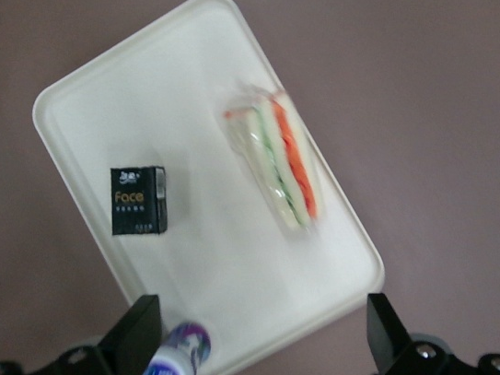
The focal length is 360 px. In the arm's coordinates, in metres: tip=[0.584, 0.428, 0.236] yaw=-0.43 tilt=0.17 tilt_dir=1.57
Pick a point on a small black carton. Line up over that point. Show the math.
Small black carton: at (139, 188)
Going straight down, the gripper lands at: (297, 228)
Offset right in the picture ≈ -0.164 m
Offset up in the picture ≈ 0.047 m
Picture right, in the arm's axes = (cos(yaw), sin(yaw)) = (cos(-0.43), sin(-0.43)) = (0.909, -0.417)
Picture up, in the arm's axes = (-sin(yaw), cos(yaw)) = (0.417, 0.909)
Move = offset right * picture right + offset up * picture up = -0.164 * (0.909, -0.417) + 0.047 * (0.417, 0.909) = (-0.129, 0.111) m
New position = tip + move = (0.584, 0.428) + (-0.129, 0.111) = (0.455, 0.539) m
Length of the move = sqrt((-0.129)^2 + 0.111^2) = 0.170 m
Lined up before the move (within 0.02 m)? 0.170 >= 0.02, so no
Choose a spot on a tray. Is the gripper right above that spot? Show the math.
Tray: at (225, 269)
Going straight down, the gripper lands at: (297, 228)
Offset right in the picture ≈ -0.082 m
Offset up in the picture ≈ -0.045 m
Picture right, in the arm's axes = (cos(yaw), sin(yaw)) = (cos(-0.43), sin(-0.43)) = (0.909, -0.417)
Picture up, in the arm's axes = (-sin(yaw), cos(yaw)) = (0.417, 0.909)
Move = offset right * picture right + offset up * picture up = -0.082 * (0.909, -0.417) + (-0.045) * (0.417, 0.909) = (-0.093, -0.007) m
New position = tip + move = (0.584, 0.428) + (-0.093, -0.007) = (0.491, 0.421) m
Length of the move = sqrt((-0.093)^2 + (-0.007)^2) = 0.093 m
Lined up (within 0.02 m)? 0.093 >= 0.02, so no
